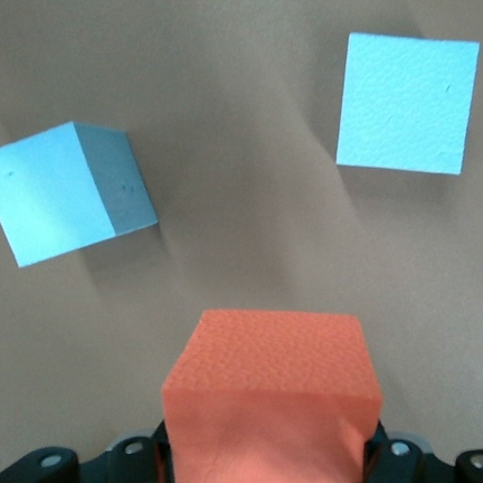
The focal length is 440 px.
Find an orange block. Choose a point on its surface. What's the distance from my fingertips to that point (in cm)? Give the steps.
Where the fingertips would meet: at (275, 424), depth ≈ 16.4 cm
Orange block: at (273, 395), depth ≈ 11.4 cm
Forward = object depth − fingertip depth = 11.4 − 16.4 = -5.0 cm
Right of the fingertips ≈ 0.2 cm
Down from the fingertips ≈ -2.7 cm
Straight-line distance = √(forward² + right² + down²) = √((-5.0)² + 0.2² + (-2.7)²) = 5.7 cm
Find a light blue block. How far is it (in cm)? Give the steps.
Position in the image: (407, 85)
Edge pixels: (401, 169), (414, 38)
Apparent size = √((414 − 401)² + (169 − 38)²) = 132 px
Physical size ≈ 5.9 cm
Depth = focal length × physical size / apparent size = 440 × 5.9 / 132 = 19.7 cm
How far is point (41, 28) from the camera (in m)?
0.264
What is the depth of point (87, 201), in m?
0.225
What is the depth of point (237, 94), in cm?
26.4
